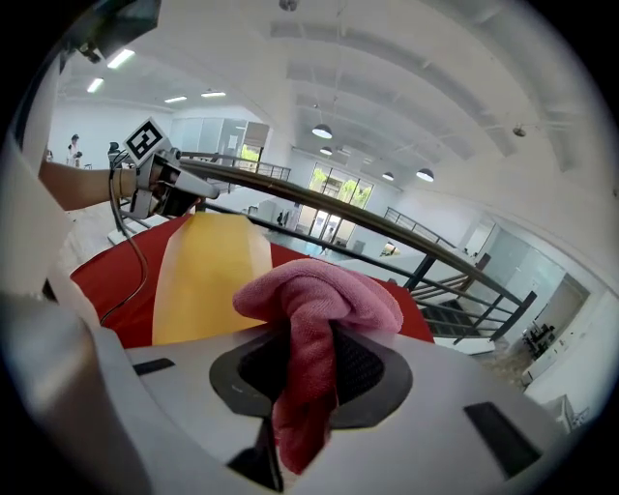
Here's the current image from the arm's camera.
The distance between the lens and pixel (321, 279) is 7 centimeters.
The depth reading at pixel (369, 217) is 64 centimeters.
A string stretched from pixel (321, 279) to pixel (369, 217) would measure 64 centimeters.
